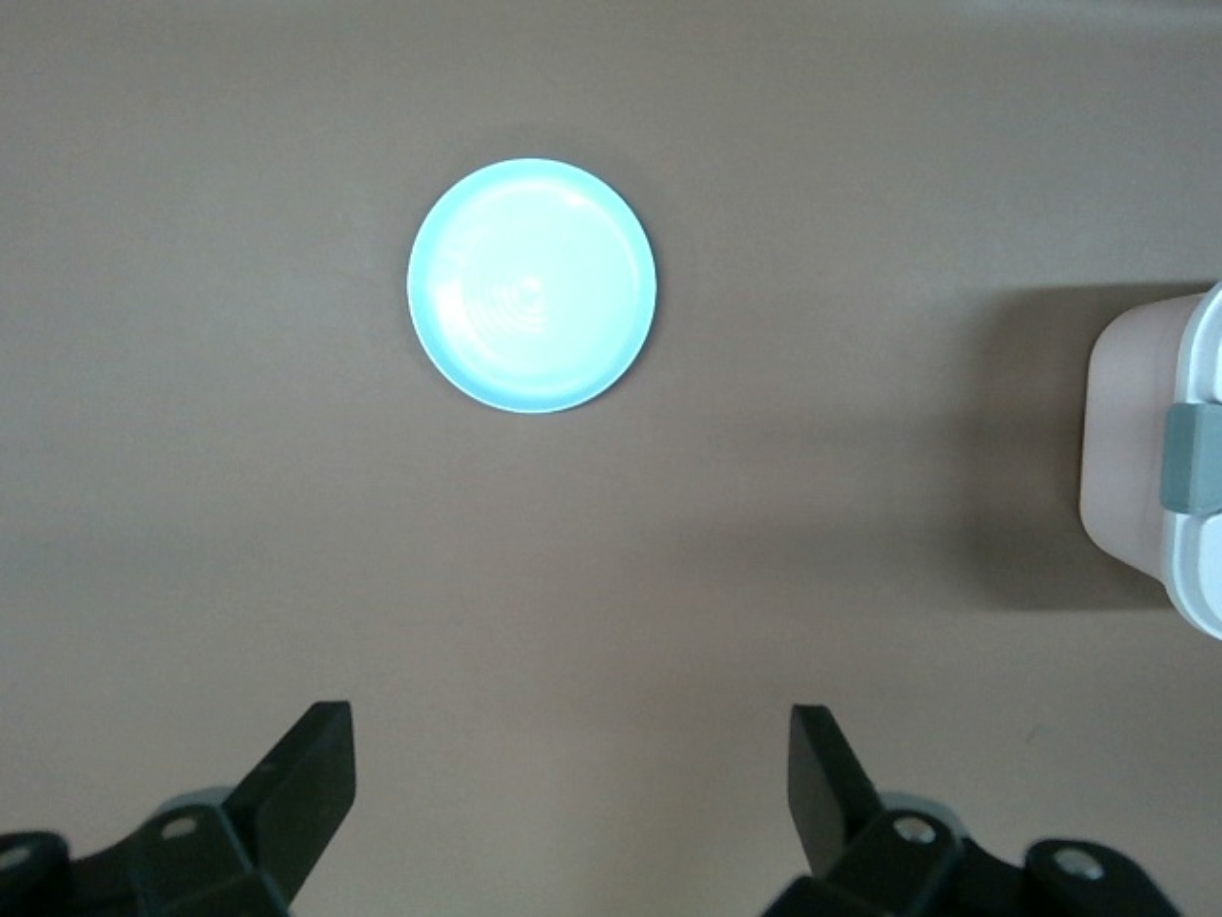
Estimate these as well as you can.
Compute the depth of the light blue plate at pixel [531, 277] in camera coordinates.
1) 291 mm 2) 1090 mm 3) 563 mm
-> 3
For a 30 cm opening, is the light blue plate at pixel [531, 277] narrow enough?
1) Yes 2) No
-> 1
